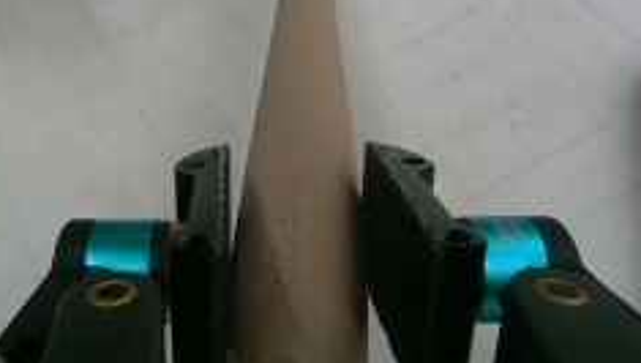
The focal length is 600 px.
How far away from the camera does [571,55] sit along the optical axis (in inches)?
7.97

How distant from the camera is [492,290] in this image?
0.08 m

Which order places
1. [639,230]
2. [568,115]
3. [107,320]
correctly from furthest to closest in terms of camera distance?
[568,115], [639,230], [107,320]

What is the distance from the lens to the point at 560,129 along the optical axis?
0.19m

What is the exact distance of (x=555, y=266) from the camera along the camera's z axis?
0.08 meters

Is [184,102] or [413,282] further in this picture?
[184,102]

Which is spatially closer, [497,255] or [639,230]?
[497,255]

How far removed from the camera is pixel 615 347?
6.3cm

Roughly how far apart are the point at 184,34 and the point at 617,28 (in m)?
0.15

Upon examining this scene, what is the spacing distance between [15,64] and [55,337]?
7.12 inches

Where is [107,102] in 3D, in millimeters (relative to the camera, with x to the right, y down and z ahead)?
(-73, -27, 195)

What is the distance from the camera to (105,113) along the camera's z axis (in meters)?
0.19

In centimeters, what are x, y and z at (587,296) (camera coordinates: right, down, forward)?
(2.9, 1.3, 7.0)

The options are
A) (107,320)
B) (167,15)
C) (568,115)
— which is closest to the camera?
(107,320)

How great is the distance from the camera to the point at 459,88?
0.20 meters

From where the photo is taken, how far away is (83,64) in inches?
8.05

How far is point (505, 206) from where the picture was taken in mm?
173

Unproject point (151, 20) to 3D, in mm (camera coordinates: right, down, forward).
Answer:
(-64, -61, 216)

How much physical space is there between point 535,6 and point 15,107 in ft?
0.60

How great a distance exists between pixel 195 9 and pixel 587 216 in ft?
0.48

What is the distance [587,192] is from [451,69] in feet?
0.18

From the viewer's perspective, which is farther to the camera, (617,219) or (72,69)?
(72,69)

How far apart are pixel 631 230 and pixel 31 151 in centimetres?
17.8
